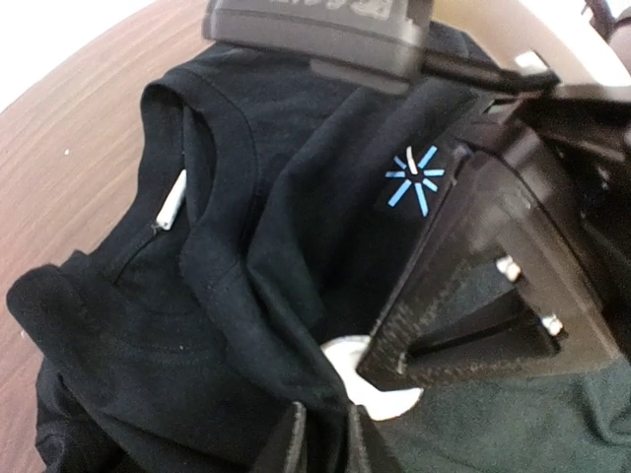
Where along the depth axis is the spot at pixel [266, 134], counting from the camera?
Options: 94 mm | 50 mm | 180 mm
180 mm

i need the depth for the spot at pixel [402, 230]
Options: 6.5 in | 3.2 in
6.5 in

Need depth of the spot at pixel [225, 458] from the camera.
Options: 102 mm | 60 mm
102 mm

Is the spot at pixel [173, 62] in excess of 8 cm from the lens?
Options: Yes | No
Yes

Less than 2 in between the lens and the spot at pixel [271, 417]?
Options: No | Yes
No

